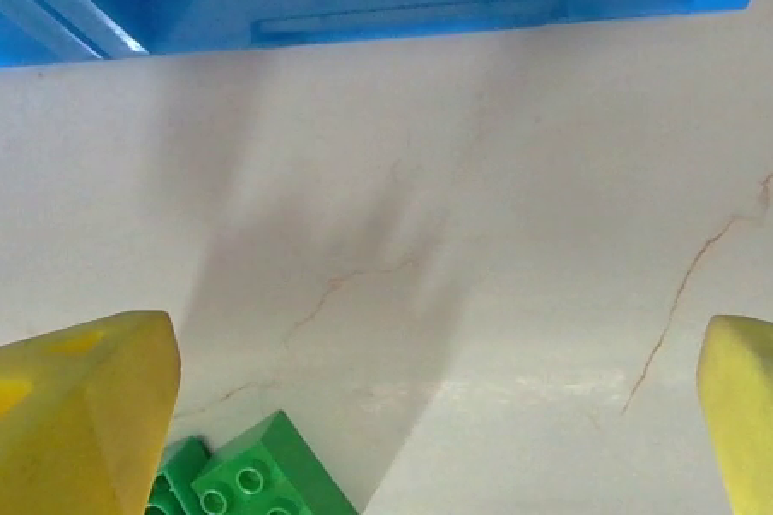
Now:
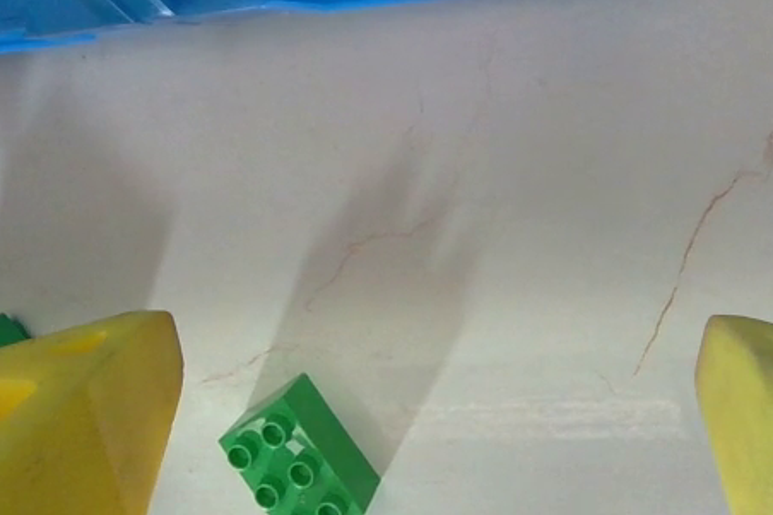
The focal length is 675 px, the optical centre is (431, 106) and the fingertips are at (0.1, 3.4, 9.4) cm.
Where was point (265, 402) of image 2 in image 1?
[240, 441]
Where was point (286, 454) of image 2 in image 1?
[264, 500]
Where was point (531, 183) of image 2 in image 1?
[523, 222]
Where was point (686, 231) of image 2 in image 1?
[679, 274]
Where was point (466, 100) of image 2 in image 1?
[457, 135]
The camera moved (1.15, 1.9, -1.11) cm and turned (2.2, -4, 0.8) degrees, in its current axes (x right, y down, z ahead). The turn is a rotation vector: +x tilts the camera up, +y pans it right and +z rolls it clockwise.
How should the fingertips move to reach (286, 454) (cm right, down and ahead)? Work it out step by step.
Same point in image 1: (264, 500)
Lens distortion: small
Corrected for the turn = (264, 500) rotated by (-2.2, 4, -0.8) degrees = (316, 531)
Shift in y = 531 - 454 = 77 px
Pixels from centre = 531 - 106 = 425 px
Depth = (focal length * move down - pixels from centre * move ahead) / shift = (675 * 1.9 - 425 * (-1.11)) / 77 = (1282.5 - (-471.75)) / 77 = 1754.25 / 77 = 22.8 cm
Right of the camera: about -4.9 cm
Down from the camera: about 12.0 cm
Offset = (right, down, depth) - fingertips = (-4.9, 12.0, 22.8) - (0.1, 3.4, 9.4) = (-5.0, 8.6, 13.4) cm
Between the fingers? no
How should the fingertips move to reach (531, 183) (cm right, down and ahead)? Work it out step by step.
Same point in image 1: (523, 222)
Lens distortion: small
Corrected for the turn = (523, 222) rotated by (-2.2, 4, -0.8) degrees = (574, 249)
Shift in y = 249 - 183 = 66 px
Pixels from centre = 249 - 106 = 143 px
Depth = (focal length * move down - pixels from centre * move ahead) / shift = (675 * 1.9 - 143 * (-1.11)) / 66 = (1282.5 - (-158.73)) / 66 = 1441.23 / 66 = 21.8 cm
Right of the camera = (x - centre x) * depth / focal length = (531 - 431) * 21.8 / 675 = 3.2 cm
Down from the camera = (y - centre y) * depth / focal length = (183 - 106) * 21.8 / 675 = 2.5 cm
Offset = (right, down, depth) - fingertips = (3.2, 2.5, 21.8) - (0.1, 3.4, 9.4) = (3.1, -0.9, 12.4) cm
Between the fingers? no
